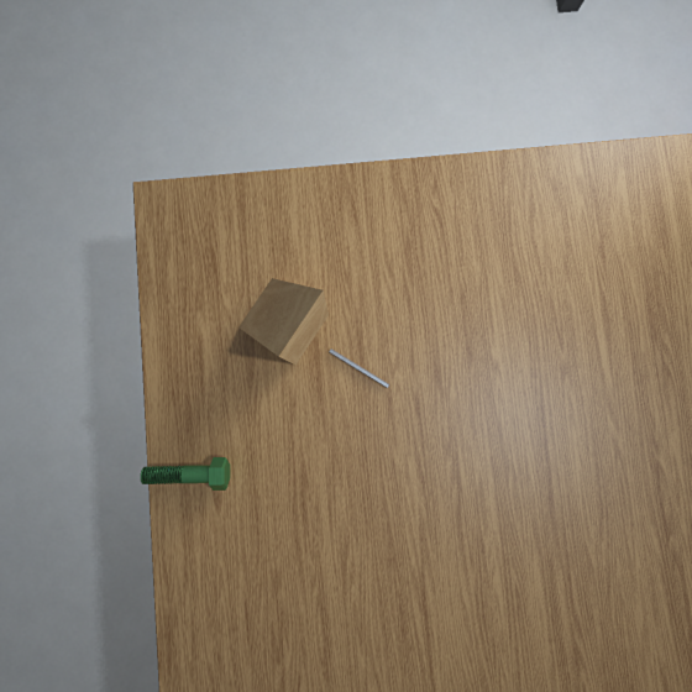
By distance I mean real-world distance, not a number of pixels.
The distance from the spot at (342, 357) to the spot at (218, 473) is 18.5 cm.
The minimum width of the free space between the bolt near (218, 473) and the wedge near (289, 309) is 12.7 cm.
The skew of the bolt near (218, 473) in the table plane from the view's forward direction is 87°.
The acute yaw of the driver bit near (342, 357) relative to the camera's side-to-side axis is 32°.
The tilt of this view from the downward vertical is 5°.
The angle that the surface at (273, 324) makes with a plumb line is 30°.
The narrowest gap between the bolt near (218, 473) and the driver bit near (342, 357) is 16.3 cm.
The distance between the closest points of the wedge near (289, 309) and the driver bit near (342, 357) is 2.4 cm.
